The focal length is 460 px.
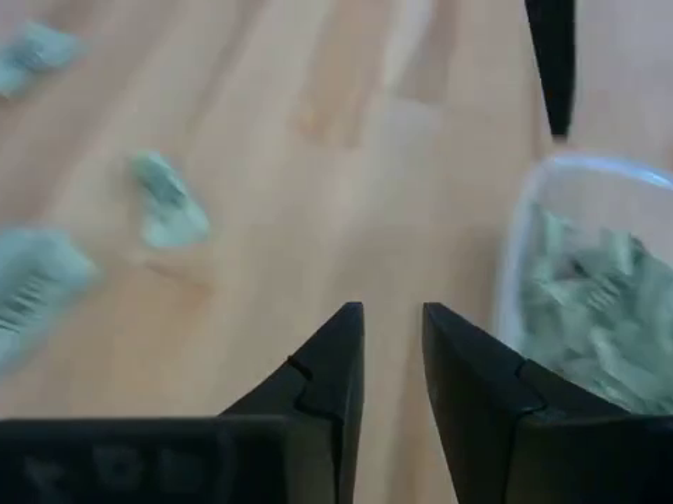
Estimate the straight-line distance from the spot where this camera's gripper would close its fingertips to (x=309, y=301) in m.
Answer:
0.098

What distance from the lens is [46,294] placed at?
0.187 m

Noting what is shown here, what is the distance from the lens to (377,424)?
0.178 meters

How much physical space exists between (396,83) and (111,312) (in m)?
0.199

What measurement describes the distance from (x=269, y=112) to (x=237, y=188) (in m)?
0.054

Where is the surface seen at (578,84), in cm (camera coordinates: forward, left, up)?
(28.5, -15.6, 10.8)

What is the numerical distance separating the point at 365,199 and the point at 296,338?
79 mm

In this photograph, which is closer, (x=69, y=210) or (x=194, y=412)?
(x=194, y=412)

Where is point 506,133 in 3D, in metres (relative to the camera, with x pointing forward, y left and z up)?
(0.260, -0.099, 0.069)

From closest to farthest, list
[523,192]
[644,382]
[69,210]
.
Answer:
[644,382], [69,210], [523,192]

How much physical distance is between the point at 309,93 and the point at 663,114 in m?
0.223

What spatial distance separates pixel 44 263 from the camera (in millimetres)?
197

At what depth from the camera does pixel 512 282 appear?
0.642 feet

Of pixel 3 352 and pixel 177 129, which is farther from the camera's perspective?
pixel 177 129

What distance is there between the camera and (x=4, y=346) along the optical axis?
0.179 m

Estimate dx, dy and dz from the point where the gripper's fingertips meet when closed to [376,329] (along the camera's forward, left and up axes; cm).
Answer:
(8.9, -0.1, -1.6)

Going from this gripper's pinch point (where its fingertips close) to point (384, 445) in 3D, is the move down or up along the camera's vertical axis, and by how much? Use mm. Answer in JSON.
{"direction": "down", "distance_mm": 56}

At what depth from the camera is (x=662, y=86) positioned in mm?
290

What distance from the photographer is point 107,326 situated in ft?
0.631

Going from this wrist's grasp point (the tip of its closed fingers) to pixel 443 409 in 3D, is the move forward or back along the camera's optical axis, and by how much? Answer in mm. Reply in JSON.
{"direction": "back", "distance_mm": 19}

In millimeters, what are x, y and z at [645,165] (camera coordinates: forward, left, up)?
(254, -179, 50)

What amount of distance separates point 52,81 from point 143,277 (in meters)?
0.140

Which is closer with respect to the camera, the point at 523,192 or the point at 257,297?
the point at 257,297

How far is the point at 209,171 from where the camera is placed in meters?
0.235

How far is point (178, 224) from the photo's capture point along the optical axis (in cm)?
21.4

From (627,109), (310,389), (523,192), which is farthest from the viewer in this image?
(627,109)

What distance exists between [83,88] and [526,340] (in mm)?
264
